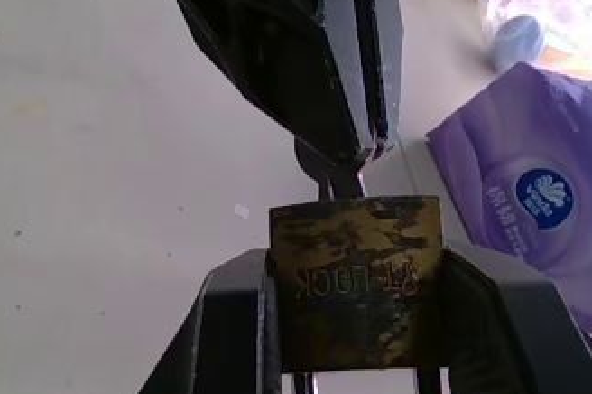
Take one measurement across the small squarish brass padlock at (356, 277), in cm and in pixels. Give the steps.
Real size ≈ 2.3 cm
Opposite edges: (354, 199), (360, 369)
Size in the image = √((360 − 354)² + (369 − 199)²) = 170 px
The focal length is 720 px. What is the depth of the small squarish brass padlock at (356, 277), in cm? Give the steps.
Distance from the camera = focal length × real size ÷ size in the image = 720 × 2.3 ÷ 170 = 9.7 cm
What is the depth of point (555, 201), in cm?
31.2
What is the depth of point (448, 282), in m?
0.092
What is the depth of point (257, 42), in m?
0.104
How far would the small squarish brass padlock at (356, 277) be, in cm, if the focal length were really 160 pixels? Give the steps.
Distance from the camera = focal length × real size ÷ size in the image = 160 × 2.3 ÷ 170 = 2.2 cm
